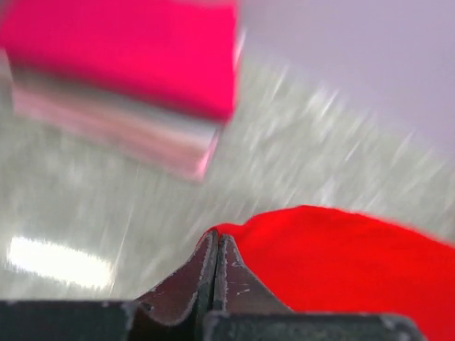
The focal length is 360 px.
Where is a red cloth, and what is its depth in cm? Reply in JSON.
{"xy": [114, 35], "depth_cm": 39.3}
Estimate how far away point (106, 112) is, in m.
0.423
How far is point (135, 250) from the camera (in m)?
0.439
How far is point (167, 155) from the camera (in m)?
0.458
